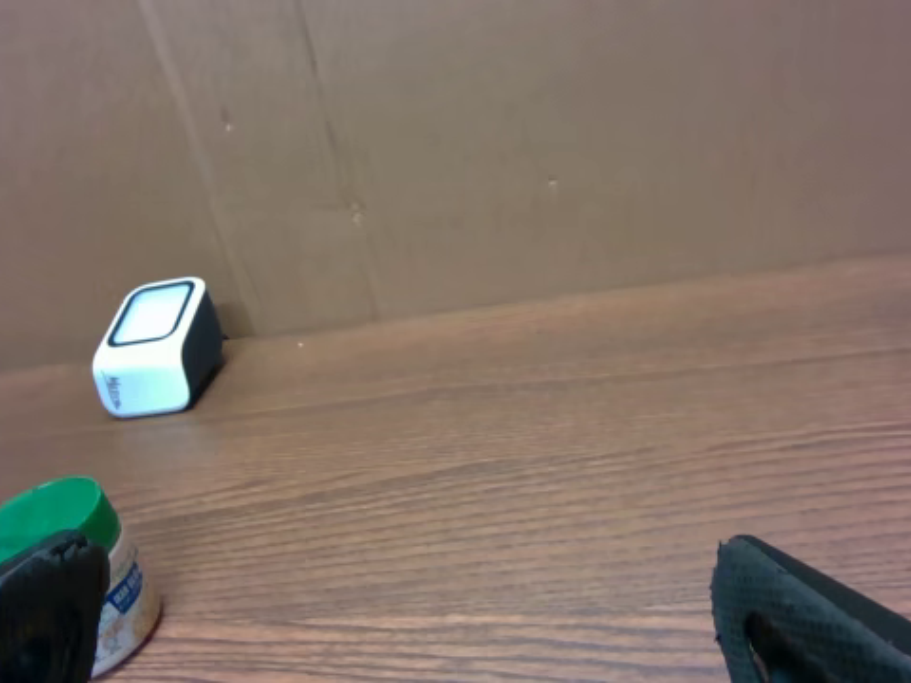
> Assuming the white barcode scanner located at (158,359) and the jar located at (61,505) were identical in real size, which would cover fewer pixels, the white barcode scanner located at (158,359) or the jar located at (61,505)?
the white barcode scanner
> If this image were displayed normally, would the white barcode scanner located at (158,359) show up on the left or right half?
left
